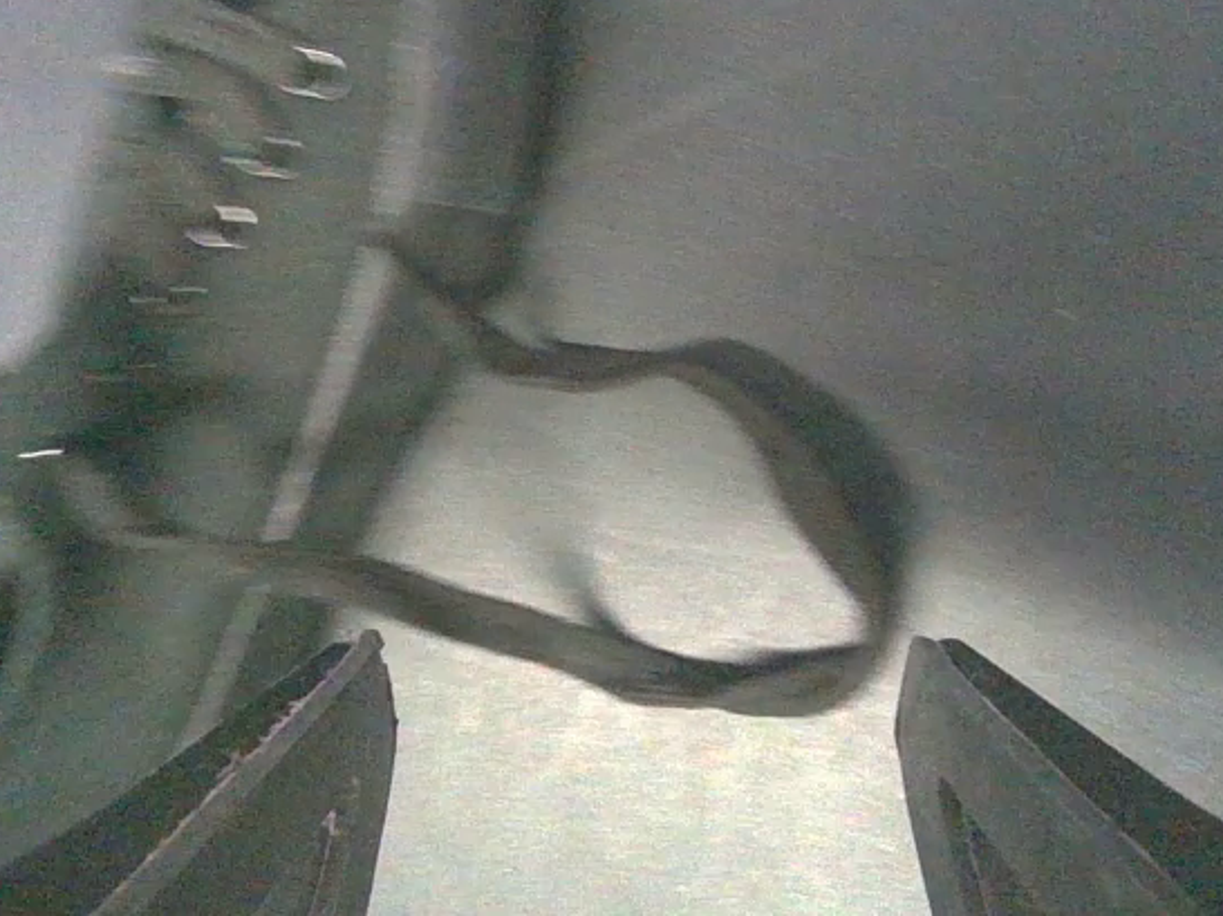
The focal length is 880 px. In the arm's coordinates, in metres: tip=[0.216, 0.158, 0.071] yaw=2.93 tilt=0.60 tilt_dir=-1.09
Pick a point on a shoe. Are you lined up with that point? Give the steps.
Shoe: at (249, 267)
Spot straight below the gripper: (797, 565)
Error right in the image ~ -0.089 m
Error up in the image ~ 0.054 m
Image right, in the arm's axes = (cos(yaw), sin(yaw)) = (cos(2.93), sin(2.93)) = (-0.978, 0.210)
Image up, in the arm's axes = (-sin(yaw), cos(yaw)) = (-0.210, -0.978)
Move = error right * image right + error up * image up = -0.089 * (-0.978, 0.210) + 0.054 * (-0.210, -0.978) = (0.076, -0.072) m
New position = tip + move = (0.216, 0.158) + (0.076, -0.072) = (0.292, 0.086) m
Length of the move = sqrt(0.076**2 + (-0.072)**2) = 0.105 m
Lined up (within 0.02 m)? 0.105 >= 0.02, so no
